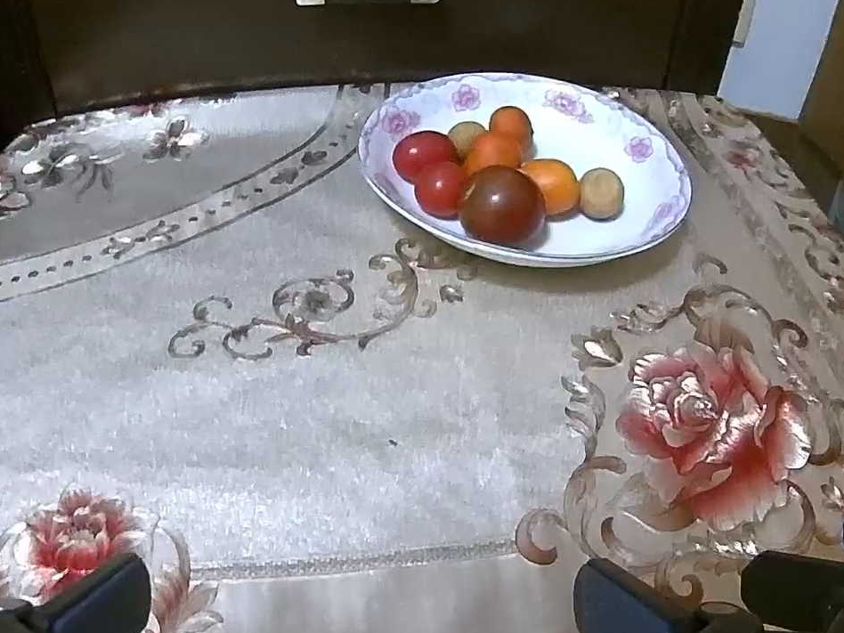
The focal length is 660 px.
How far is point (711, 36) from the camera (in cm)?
37.5
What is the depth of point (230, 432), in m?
0.265
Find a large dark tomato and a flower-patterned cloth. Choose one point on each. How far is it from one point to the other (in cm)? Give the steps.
Large dark tomato: pixel (502, 206), depth: about 29.2 cm
Flower-patterned cloth: pixel (364, 448), depth: about 26.1 cm
Difference across the image: about 12.6 cm
Depth difference = 29.2 - 26.1 = 3.1 cm
Distance = sqrt(difference across the image^2 + depth difference^2) = sqrt(12.6^2 + 3.1^2) = 13.0 cm
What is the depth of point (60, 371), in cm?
28.1
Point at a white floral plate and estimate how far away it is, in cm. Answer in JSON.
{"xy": [581, 125], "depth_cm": 36.8}
